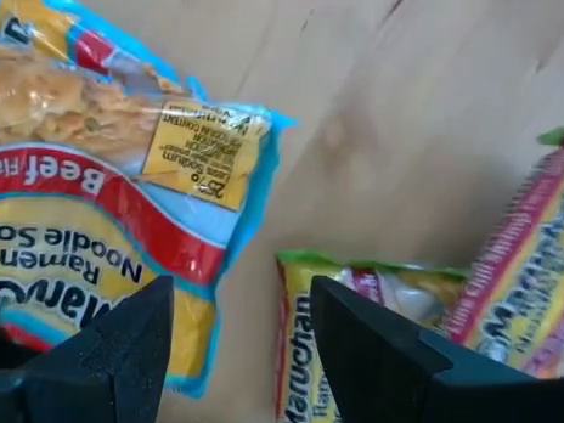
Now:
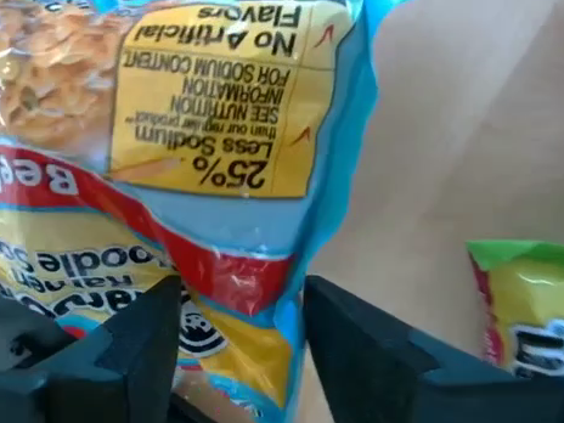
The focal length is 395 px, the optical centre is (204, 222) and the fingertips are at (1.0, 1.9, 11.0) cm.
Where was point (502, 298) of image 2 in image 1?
[290, 280]
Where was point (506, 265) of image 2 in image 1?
[293, 262]
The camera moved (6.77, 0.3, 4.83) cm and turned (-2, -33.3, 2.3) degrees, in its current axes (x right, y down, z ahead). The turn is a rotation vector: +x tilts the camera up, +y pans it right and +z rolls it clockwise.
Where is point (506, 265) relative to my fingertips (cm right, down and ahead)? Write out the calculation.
Match in image 1: (293, 262)
Lens distortion: too large to triangulate
Depth by eye ~ 11.1 cm
Right of the camera = (x - centre x) * depth / focal length = (506 - 204) * 11.1 / 395 = 8.5 cm
Down from the camera = (y - centre y) * depth / focal length = (265 - 222) * 11.1 / 395 = 1.2 cm
From the fingertips = (right, down, depth) - fingertips = (8.5, 1.2, 11.1) - (1.0, 1.9, 11.0) = (7.5, -0.7, 0.1) cm
If I closed now, would that point be between the fingertips? no
